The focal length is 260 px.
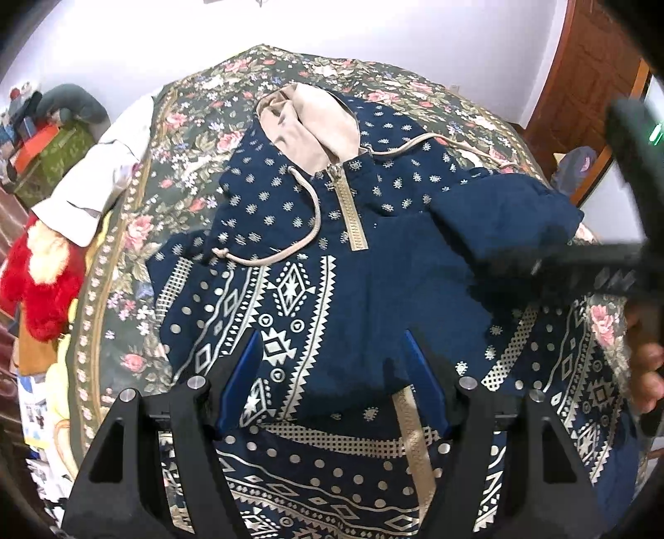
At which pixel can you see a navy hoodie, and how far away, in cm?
(316, 249), 24.5 cm

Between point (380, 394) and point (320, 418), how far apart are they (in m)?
0.054

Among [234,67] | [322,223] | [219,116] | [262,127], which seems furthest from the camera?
[234,67]

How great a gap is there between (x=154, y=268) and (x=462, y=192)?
30.9cm

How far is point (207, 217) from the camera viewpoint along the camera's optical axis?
0.857 ft

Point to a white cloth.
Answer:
[104,174]

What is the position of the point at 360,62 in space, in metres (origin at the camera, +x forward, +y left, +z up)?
(0.484, -0.066, 0.510)

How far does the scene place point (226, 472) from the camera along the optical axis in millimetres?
147

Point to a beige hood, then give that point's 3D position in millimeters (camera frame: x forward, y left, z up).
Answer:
(307, 120), at (280, 32, 182)

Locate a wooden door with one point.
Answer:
(594, 71)

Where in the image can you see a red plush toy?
(42, 282)

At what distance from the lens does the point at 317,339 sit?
8.16 inches

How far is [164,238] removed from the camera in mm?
243

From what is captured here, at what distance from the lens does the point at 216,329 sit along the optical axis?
0.689 feet

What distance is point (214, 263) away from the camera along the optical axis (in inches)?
9.82

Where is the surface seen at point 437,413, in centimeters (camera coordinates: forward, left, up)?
(6.9, -3.4, -4.8)

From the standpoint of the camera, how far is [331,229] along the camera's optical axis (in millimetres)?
247

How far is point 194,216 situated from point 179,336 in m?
0.147

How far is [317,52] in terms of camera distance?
96.6cm

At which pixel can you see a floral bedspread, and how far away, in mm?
(199, 125), 356 mm

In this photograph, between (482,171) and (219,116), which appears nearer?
(482,171)

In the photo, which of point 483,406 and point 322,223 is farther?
point 322,223

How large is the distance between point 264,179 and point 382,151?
132 millimetres
